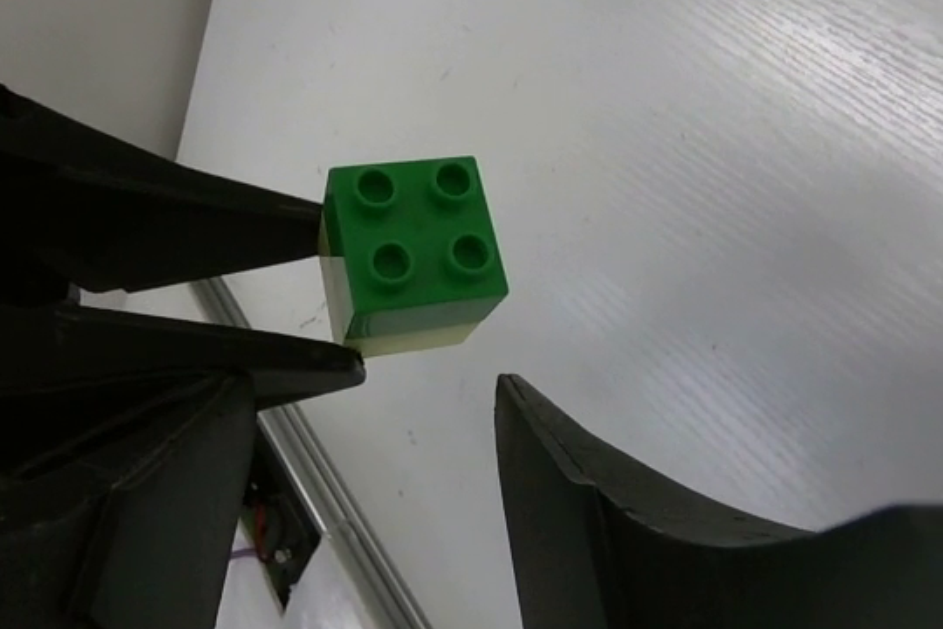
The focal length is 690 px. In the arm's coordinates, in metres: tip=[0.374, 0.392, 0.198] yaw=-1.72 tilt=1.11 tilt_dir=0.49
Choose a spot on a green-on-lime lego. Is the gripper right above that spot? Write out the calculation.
Green-on-lime lego: pixel (412, 271)
Where the gripper would land: (741, 329)
Gap right in the picture: about 0.018 m, ignoring height (the point only appears left of the landing spot because of the viewpoint)
Gap up in the picture: about 0.025 m
Picture right, in the arm's axes = (cos(yaw), sin(yaw)) = (cos(-1.72), sin(-1.72)) = (-0.149, -0.989)
Picture up, in the arm's axes = (-sin(yaw), cos(yaw)) = (0.989, -0.149)
Move = gap right * picture right + gap up * picture up = 0.018 * (-0.149, -0.989) + 0.025 * (0.989, -0.149) = (0.022, -0.022) m
Goal = tip + move = (0.374, 0.392) + (0.022, -0.022) = (0.396, 0.370) m
Distance to move = sqrt(0.022^2 + (-0.022)^2) = 0.031 m
Lined up (within 0.02 m)? 0.031 >= 0.02, so no
